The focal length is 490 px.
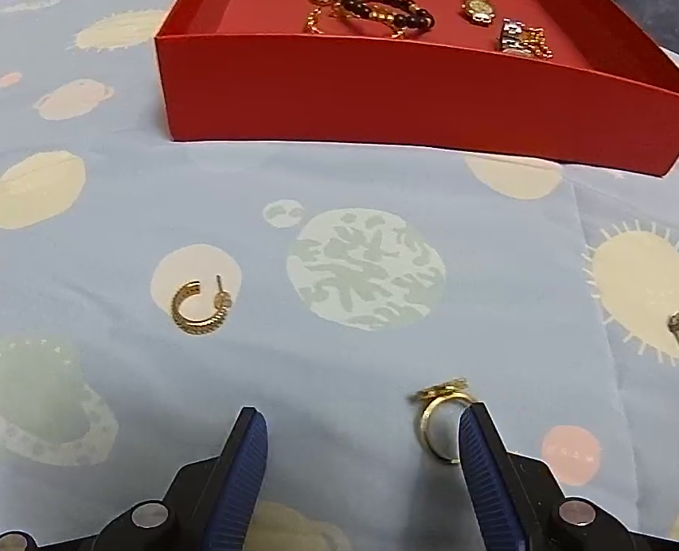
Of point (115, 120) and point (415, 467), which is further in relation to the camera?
point (115, 120)

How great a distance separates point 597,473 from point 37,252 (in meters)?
0.200

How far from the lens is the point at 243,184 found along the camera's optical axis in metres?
0.181

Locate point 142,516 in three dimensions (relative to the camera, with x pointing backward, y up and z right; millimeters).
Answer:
(-72, -41, -34)

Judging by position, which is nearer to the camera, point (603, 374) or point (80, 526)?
point (80, 526)

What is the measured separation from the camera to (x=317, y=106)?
184 millimetres

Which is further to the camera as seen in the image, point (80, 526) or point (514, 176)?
point (514, 176)

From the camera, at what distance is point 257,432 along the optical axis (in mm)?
111

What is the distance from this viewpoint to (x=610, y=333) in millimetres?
156

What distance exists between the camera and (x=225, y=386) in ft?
0.439

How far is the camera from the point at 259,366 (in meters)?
0.138

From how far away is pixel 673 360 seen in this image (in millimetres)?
151

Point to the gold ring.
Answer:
(439,410)

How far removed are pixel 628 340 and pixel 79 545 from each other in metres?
0.175

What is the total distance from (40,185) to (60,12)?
0.642 feet

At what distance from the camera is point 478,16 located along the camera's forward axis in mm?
286

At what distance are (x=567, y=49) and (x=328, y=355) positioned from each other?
0.277 metres

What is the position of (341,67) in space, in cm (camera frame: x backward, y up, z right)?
(-16.9, 7.6, 0.0)
